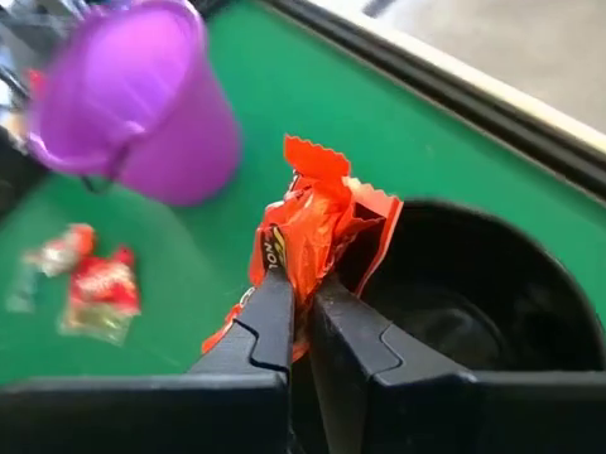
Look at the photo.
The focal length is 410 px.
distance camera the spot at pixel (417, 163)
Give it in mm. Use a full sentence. Seen from the camera, the spot at pixel (417, 163) lies at a depth of 346 mm.
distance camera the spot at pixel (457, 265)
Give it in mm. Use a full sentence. Seen from the camera, the spot at pixel (457, 265) lies at a depth of 256 mm.
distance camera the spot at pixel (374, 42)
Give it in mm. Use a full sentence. Seen from the camera, the spot at pixel (374, 42) lies at a depth of 394 mm.
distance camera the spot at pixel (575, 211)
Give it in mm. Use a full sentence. Seen from the camera, the spot at pixel (575, 211) lies at a depth of 295 mm.
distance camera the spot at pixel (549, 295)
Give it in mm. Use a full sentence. Seen from the camera, the spot at pixel (549, 295) lies at a depth of 191 mm.
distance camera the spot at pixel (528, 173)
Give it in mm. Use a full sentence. Seen from the camera, the spot at pixel (528, 173) lies at a depth of 314 mm.
